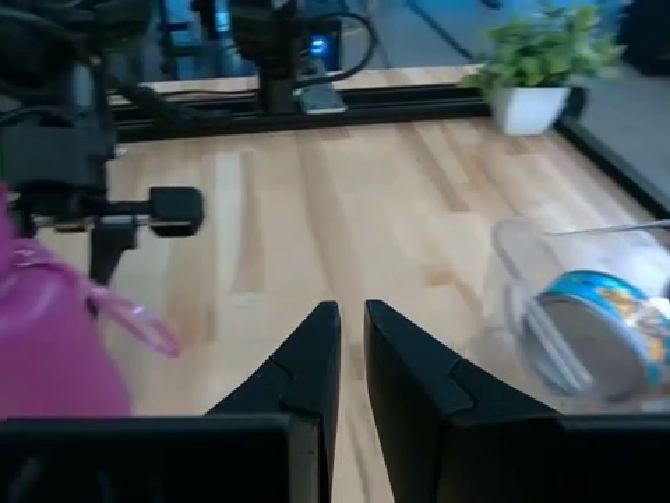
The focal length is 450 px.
* **camera depth of the point at 284,136:** 58.9 cm.
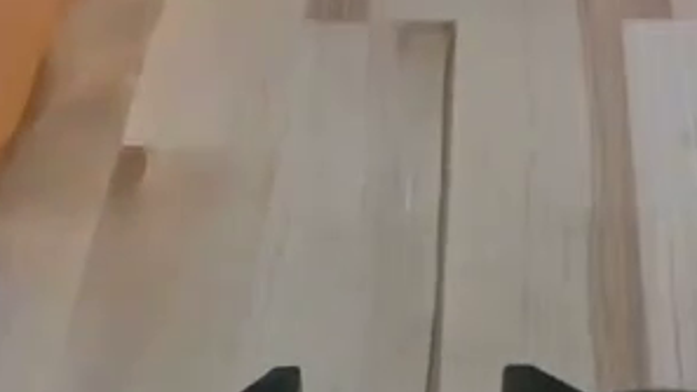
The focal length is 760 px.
* **camera depth of the point at 252,149:** 19.9 cm.
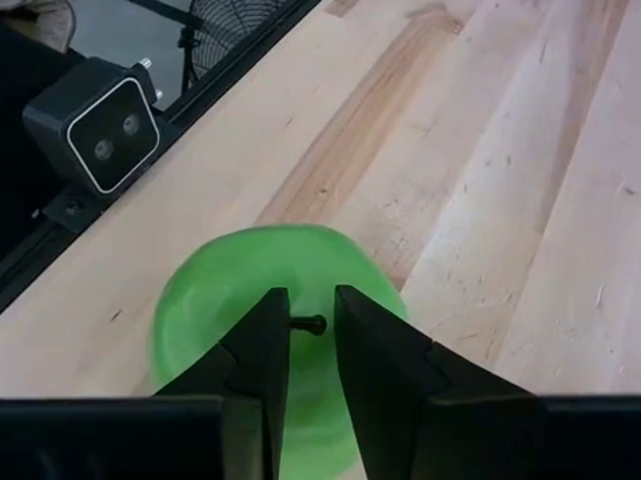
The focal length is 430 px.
* **camera depth of the point at 448,207:** 22.2 cm.
